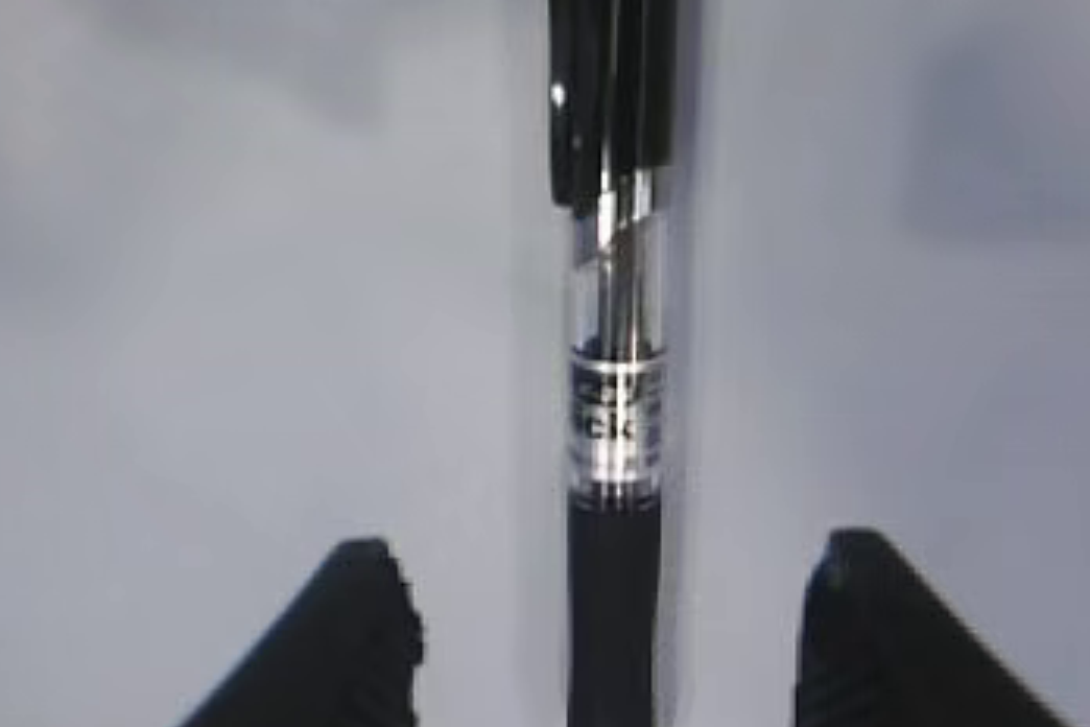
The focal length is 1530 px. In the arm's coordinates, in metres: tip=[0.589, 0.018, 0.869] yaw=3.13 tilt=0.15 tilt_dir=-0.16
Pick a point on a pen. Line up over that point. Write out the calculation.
Pen: at (615, 383)
Spot straight below the gripper: (668, 249)
Error right in the picture ≈ -0.006 m
Error up in the picture ≈ -0.016 m
Picture right, in the arm's axes = (cos(yaw), sin(yaw)) = (cos(3.13), sin(3.13)) = (-1.000, 0.012)
Picture up, in the arm's axes = (-sin(yaw), cos(yaw)) = (-0.012, -1.000)
Move = error right · picture right + error up · picture up = -0.006 · (-1.000, 0.012) + (-0.016) · (-0.012, -1.000) = (0.006, 0.016) m
Target = tip + move = (0.589, 0.018) + (0.006, 0.016) = (0.595, 0.034) m
Length of the move = √(0.006² + 0.016²) = 0.017 m
Lined up before the move (within 0.02 m)? 0.017 < 0.02, so yes
